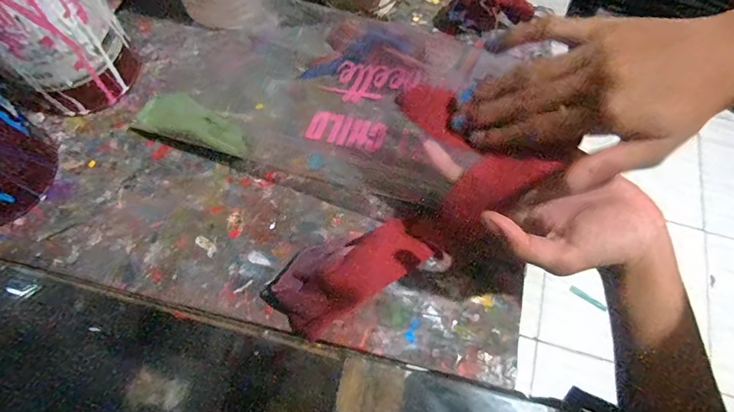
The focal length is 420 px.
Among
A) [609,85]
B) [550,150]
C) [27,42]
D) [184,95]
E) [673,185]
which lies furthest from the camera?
[673,185]

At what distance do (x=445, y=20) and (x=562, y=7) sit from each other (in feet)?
4.069

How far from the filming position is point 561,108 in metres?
0.266

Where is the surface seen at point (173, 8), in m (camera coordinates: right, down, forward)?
(-0.212, -0.217, 0.457)

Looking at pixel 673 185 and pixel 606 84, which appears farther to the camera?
pixel 673 185

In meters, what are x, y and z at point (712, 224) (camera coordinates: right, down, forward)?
(0.910, 0.050, 1.098)

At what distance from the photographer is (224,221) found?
36.4 cm

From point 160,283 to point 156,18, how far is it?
0.968 feet

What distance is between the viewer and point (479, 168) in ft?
1.029

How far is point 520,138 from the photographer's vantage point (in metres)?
0.290

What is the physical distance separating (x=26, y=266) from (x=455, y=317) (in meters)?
0.355

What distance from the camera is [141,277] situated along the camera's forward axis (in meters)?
0.342

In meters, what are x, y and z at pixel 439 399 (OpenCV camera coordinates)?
(0.056, 0.148, 0.320)

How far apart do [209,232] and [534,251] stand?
26.0cm

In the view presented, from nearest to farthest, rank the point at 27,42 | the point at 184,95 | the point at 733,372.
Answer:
the point at 27,42 → the point at 184,95 → the point at 733,372

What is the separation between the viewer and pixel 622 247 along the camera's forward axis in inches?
10.24

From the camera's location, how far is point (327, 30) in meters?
0.454

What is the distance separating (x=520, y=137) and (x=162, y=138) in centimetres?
31.0

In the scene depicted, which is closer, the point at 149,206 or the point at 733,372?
the point at 149,206

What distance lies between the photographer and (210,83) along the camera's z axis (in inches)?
16.66

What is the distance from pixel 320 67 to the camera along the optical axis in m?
0.430

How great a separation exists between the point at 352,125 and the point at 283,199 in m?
0.102
